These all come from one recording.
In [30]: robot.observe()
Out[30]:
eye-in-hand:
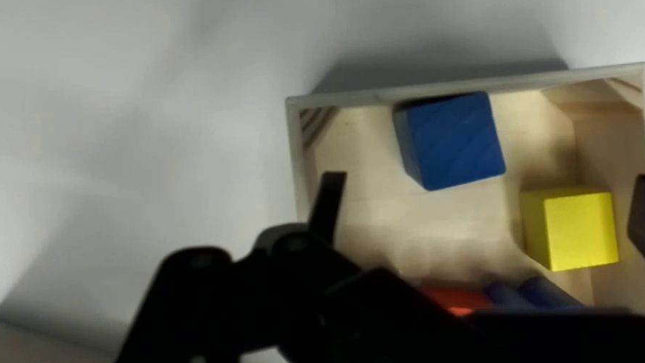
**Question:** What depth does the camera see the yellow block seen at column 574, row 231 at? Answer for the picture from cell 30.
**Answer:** Estimated at 22.3 centimetres.

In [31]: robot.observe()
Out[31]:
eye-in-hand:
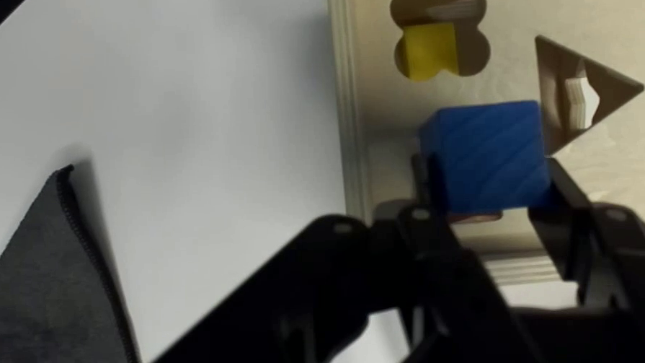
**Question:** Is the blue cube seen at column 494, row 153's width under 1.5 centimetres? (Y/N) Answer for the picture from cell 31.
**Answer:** N.

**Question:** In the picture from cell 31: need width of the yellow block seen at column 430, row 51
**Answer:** Around 2.1 centimetres across.

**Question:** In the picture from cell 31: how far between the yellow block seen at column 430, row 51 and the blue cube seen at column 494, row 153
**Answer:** Around 7.0 centimetres, point to point.

